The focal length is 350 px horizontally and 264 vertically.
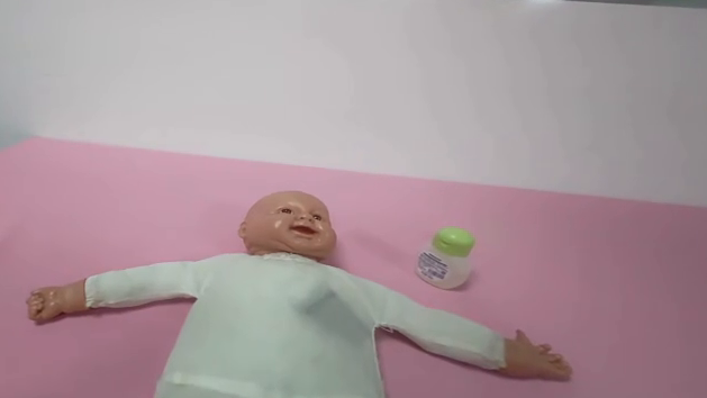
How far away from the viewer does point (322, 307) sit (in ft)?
1.161

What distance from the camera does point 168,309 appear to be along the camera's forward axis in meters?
0.365

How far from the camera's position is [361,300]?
1.272 ft

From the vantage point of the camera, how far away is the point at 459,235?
0.492 meters

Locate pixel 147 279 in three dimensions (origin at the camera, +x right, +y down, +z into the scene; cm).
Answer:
(-21.2, 11.4, 34.7)

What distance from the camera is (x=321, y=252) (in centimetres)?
41.4

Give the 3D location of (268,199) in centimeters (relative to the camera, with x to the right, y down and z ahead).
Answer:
(-10.7, 0.3, 44.4)

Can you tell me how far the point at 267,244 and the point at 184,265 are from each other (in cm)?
9.8

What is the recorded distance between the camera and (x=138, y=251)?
0.424 metres

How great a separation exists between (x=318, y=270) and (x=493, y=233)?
0.416 meters

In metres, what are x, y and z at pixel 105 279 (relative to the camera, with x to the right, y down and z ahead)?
(-0.251, 0.114, 0.328)

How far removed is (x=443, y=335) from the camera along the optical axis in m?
0.402

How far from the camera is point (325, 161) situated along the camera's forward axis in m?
1.233

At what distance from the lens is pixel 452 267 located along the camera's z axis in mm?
497
